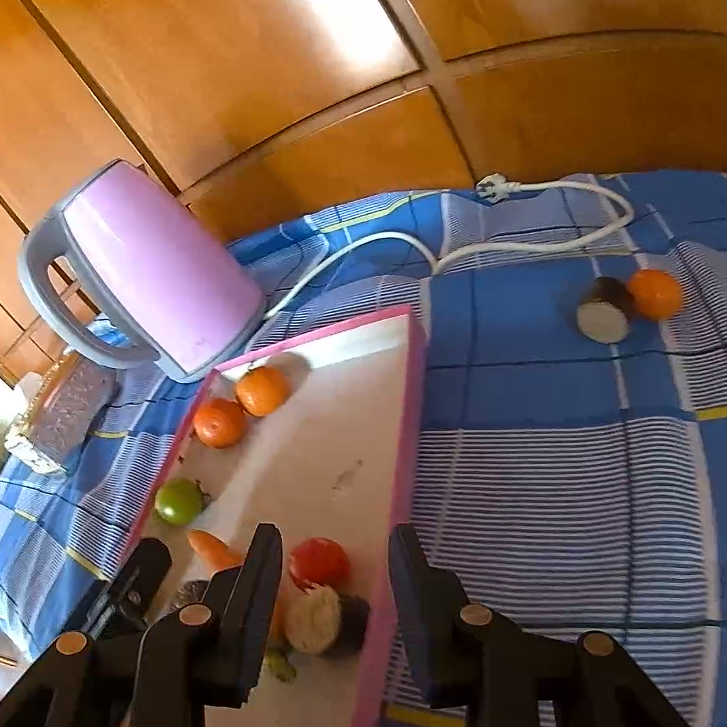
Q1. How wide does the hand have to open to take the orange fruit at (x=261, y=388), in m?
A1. About 0.038 meters across.

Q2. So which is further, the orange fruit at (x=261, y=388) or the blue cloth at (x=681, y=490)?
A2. Looks like the orange fruit.

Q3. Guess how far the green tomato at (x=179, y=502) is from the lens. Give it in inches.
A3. 10.6 inches, roughly.

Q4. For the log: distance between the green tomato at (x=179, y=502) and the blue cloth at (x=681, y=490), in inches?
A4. Looks like 11.7 inches.

